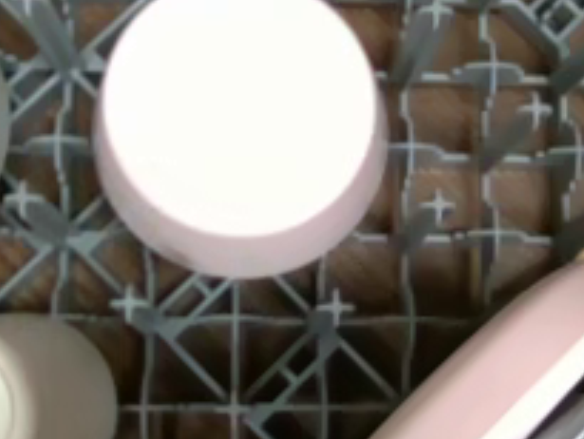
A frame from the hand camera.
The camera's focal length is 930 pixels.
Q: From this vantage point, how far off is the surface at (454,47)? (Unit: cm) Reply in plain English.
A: The surface at (454,47) appears at a camera distance of 44.2 cm.
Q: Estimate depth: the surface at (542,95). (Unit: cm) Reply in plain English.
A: As far as I can tell, the surface at (542,95) is 43.7 cm from the camera.
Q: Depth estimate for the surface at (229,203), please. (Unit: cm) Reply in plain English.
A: The camera is separated from the surface at (229,203) by 33.2 cm.
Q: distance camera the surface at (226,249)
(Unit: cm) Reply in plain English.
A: From where the picture was taken, the surface at (226,249) is about 34.4 cm away.
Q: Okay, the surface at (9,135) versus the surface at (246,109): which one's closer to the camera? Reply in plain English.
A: Weighing the surface at (9,135) against the surface at (246,109) for camera distance, the nearer is the surface at (246,109).
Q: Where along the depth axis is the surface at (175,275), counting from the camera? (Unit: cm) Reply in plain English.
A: The depth of the surface at (175,275) is 40.7 cm.
